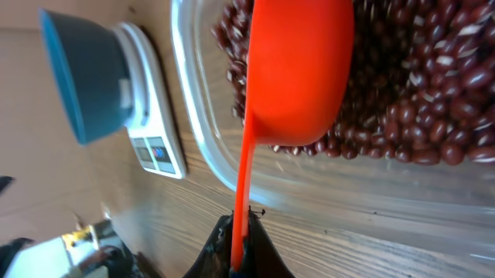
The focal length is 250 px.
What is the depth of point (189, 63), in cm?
13.4
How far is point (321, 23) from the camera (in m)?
0.083
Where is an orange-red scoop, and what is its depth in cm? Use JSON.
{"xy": [302, 29], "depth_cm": 8.4}
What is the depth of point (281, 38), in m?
0.085
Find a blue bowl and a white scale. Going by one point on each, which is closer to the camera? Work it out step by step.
Blue bowl: pixel (83, 46), depth ≈ 26.1 cm
White scale: pixel (150, 122), depth ≈ 33.5 cm
Compare the depths: 26.1 < 33.5
Closer to the camera: blue bowl
